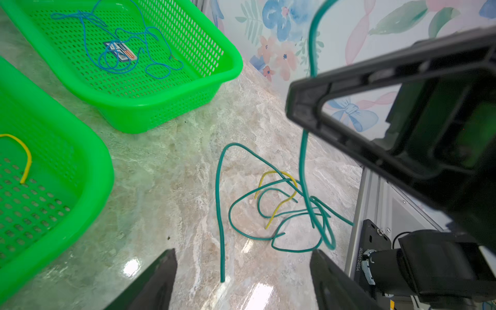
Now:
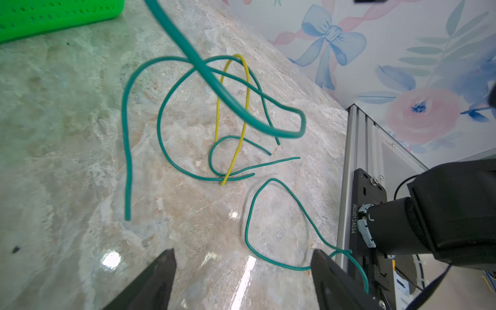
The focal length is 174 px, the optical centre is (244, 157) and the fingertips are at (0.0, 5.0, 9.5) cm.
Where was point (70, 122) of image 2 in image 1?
[187, 170]
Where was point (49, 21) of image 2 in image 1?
[179, 110]
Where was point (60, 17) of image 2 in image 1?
[184, 107]
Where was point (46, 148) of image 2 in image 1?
[178, 185]
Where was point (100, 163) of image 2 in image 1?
[201, 195]
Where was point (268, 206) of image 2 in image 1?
[294, 237]
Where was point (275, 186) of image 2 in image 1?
[299, 224]
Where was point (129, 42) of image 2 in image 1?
[213, 118]
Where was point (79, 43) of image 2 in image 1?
[190, 120]
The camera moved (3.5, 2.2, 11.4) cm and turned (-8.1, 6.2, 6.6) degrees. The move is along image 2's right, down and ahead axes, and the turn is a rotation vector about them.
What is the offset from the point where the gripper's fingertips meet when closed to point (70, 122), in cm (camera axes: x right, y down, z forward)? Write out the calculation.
Same point in image 1: (187, 170)
Lens distortion: small
With the camera's turn undone = (187, 170) rotated by (8.1, -6.2, -6.6) degrees = (166, 153)
Parallax in x = 166 − 70 = 96 px
Pixels from centre = 166 − 244 = -78 px
Depth = (focal length × move right − pixels from centre × move ahead) ÷ parallax = (174 × 3.5 − (-78) × 11.4) ÷ 96 = (609 − (-889.2)) ÷ 96 = 1498.2 ÷ 96 = 15.6 cm
Right of the camera = (x − centre x) × depth ÷ focal length = (70 − 244) × 15.6 ÷ 174 = -15.6 cm
Down from the camera = (y − centre y) × depth ÷ focal length = (122 − 157) × 15.6 ÷ 174 = -3.1 cm
From the fingertips = (right, down, depth) − fingertips = (-15.6, -3.1, 15.6) − (0.0, 5.0, 9.5) = (-15.6, -8.1, 6.1) cm
Between the fingers? no
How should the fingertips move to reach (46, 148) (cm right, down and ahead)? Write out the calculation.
Same point in image 1: (178, 185)
Lens distortion: small
With the camera's turn undone = (178, 185) rotated by (8.1, -6.2, -6.6) degrees = (159, 170)
Parallax in x = 159 − 46 = 113 px
Pixels from centre = 159 − 244 = -85 px
Depth = (focal length × move right − pixels from centre × move ahead) ÷ parallax = (174 × 3.5 − (-85) × 11.4) ÷ 113 = (609 − (-969)) ÷ 113 = 1578 ÷ 113 = 14.0 cm
Right of the camera = (x − centre x) × depth ÷ focal length = (46 − 244) × 14.0 ÷ 174 = -15.9 cm
Down from the camera = (y − centre y) × depth ÷ focal length = (148 − 157) × 14.0 ÷ 174 = -0.7 cm
From the fingertips = (right, down, depth) − fingertips = (-15.9, -0.7, 14.0) − (0.0, 5.0, 9.5) = (-15.9, -5.7, 4.5) cm
Between the fingers? no
